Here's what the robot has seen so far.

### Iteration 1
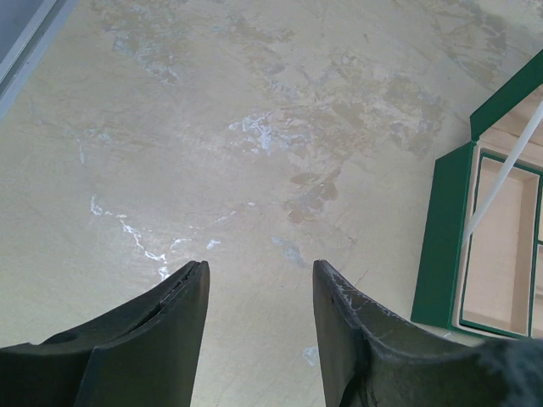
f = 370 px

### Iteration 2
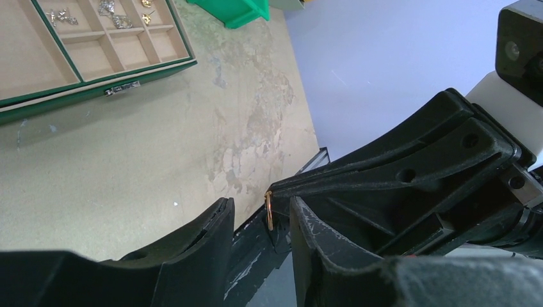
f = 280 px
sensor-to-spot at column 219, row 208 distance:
119mm.
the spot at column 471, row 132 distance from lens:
132mm.
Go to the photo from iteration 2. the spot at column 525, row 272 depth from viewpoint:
32mm.
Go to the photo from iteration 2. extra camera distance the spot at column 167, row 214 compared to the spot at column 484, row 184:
224mm.
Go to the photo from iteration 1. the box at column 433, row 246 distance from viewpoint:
342mm.
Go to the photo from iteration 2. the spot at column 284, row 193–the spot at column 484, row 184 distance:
104mm.
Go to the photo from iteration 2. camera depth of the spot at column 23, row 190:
243mm.
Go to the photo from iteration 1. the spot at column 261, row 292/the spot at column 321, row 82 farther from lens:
The spot at column 321, row 82.
